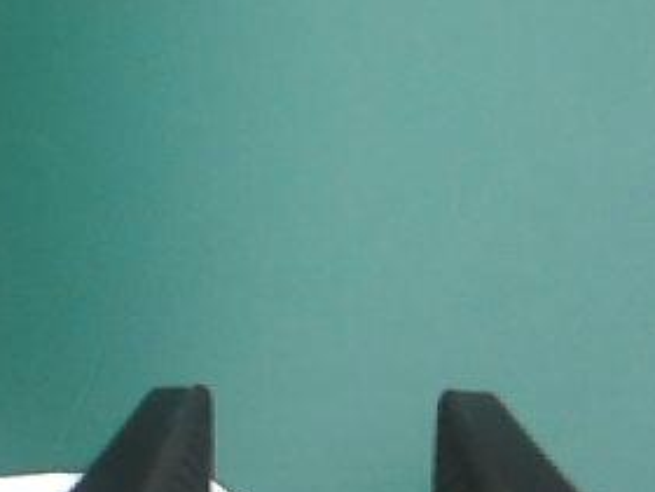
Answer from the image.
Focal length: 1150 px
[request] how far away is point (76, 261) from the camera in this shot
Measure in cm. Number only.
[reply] 41.6
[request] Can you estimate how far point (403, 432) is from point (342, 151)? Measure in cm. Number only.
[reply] 10.2
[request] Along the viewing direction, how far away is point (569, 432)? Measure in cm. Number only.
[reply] 38.5
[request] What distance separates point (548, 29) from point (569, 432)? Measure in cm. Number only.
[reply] 14.5
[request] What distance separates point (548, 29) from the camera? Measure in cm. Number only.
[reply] 42.2
